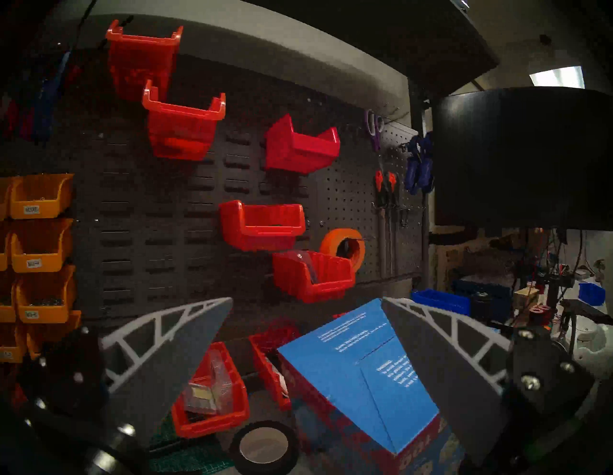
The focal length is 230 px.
Compute the depth of the surface at [420, 70] in camera coordinates.
(A) 0.70 meters
(B) 0.37 meters
(A)
Compute the depth of the surface at [129, 109] in camera coordinates.
(A) 0.21 meters
(B) 0.61 meters
(C) 0.36 meters
(C)
Compute the depth of the surface at [211, 48] in camera coordinates.
(A) 0.25 meters
(B) 0.52 meters
(B)
